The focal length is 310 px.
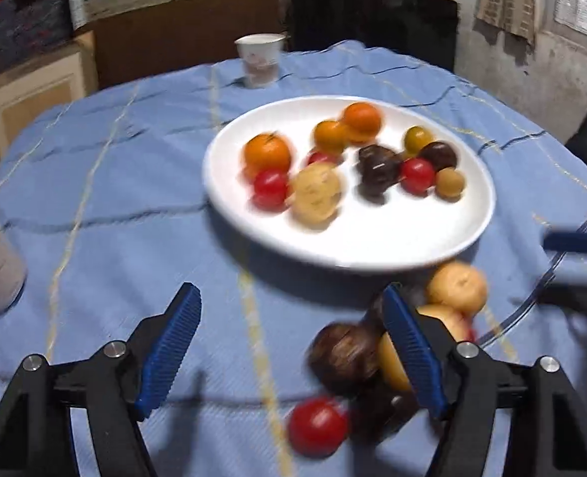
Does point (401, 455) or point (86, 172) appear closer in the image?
point (401, 455)

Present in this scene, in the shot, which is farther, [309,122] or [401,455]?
[309,122]

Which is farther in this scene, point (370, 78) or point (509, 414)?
point (370, 78)

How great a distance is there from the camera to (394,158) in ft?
0.863

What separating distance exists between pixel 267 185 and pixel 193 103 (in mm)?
294

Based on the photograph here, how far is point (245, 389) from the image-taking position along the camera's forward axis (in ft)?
0.512

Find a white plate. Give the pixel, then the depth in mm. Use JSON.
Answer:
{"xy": [371, 241], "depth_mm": 223}

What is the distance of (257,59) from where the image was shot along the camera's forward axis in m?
0.424

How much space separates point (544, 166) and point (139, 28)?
1379 mm

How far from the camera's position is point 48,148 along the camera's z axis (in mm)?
339

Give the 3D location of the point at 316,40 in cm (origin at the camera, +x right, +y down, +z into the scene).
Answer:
(10.6, -86.4, 115.4)

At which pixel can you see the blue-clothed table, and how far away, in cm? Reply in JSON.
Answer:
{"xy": [119, 191], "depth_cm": 27.4}

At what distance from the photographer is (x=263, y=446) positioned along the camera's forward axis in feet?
0.439

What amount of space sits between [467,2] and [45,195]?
6.586ft

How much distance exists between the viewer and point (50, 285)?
0.191m

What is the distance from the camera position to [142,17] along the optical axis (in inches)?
35.58

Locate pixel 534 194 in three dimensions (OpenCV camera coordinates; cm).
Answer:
(27.5, -4.3, 27.1)

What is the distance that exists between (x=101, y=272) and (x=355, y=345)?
190 millimetres

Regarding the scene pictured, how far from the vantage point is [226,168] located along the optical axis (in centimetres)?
25.5
